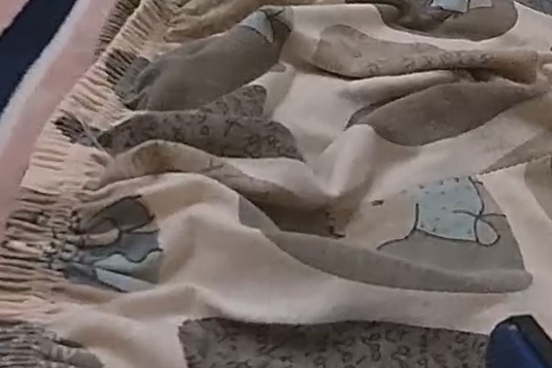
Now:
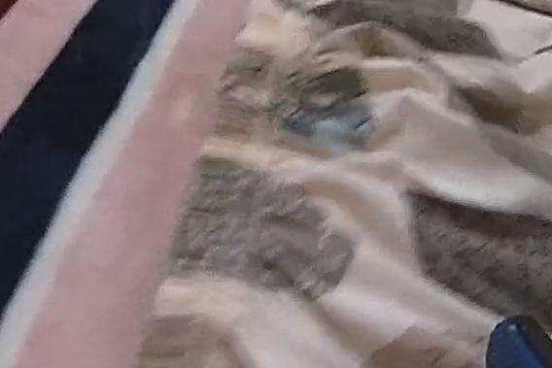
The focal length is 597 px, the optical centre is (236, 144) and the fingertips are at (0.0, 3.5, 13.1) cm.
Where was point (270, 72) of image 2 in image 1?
[51, 215]
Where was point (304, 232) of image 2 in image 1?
out of view
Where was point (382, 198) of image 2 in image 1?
[156, 339]
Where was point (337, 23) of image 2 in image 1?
[124, 147]
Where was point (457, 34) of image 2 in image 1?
[257, 135]
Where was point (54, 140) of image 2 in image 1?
out of view
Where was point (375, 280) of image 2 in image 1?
out of view
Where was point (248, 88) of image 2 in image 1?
[29, 236]
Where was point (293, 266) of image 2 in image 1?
out of view
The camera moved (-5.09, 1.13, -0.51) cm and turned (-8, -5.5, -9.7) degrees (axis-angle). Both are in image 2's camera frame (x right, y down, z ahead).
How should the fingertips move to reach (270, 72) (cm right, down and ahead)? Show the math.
In image 1: (51, 215)
Lens distortion: small
Without the rotation = (51, 215) rotated by (8, 5.5, 9.7) degrees = (110, 104)
Parallax in x = 110 - 270 = -160 px
Pixels from centre = 110 - 236 = -126 px
Depth = (focal length * move right - pixels from centre * move ahead) / parallax = (597 * (-5.09) - (-126) * (-0.51)) / (-160) = (-3038.73 - 64.26) / (-160) = -3102.99 / (-160) = 19.4 cm
Right of the camera = (x - centre x) * depth / focal length = (270 - 236) * 19.4 / 597 = 1.1 cm
Down from the camera = (y - centre y) * depth / focal length = (72 - 144) * 19.4 / 597 = -2.3 cm
Offset = (right, down, depth) - fingertips = (1.1, -2.3, 19.4) - (0.0, 3.5, 13.1) = (1.1, -5.8, 6.3) cm
Would the fingertips close on that exact spot? no
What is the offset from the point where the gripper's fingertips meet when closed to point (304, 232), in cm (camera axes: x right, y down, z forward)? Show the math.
In image 1: out of view, so can't triangulate
Depth by eye ~ 15.0 cm
Right of the camera = (x - centre x) * depth / focal length = (304 - 236) * 15.0 / 597 = 1.7 cm
Down from the camera = (y - centre y) * depth / focal length = (232 - 144) * 15.0 / 597 = 2.2 cm
Offset = (right, down, depth) - fingertips = (1.7, 2.2, 15.0) - (0.0, 3.5, 13.1) = (1.7, -1.3, 1.9) cm
Would the fingertips close on that exact spot? no
